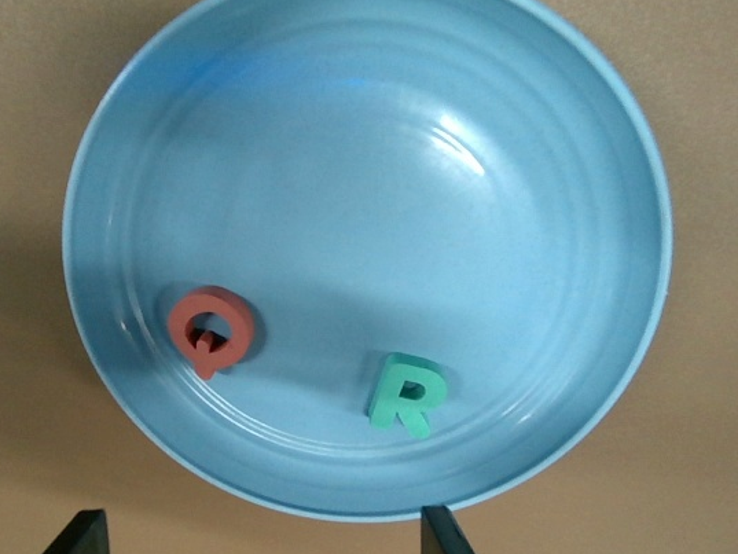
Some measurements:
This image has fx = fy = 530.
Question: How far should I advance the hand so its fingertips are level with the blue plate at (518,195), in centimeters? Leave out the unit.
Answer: 2.4

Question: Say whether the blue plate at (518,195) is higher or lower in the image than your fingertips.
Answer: higher

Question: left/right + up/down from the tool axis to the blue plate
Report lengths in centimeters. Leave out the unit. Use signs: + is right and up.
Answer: [+8.4, +9.9]

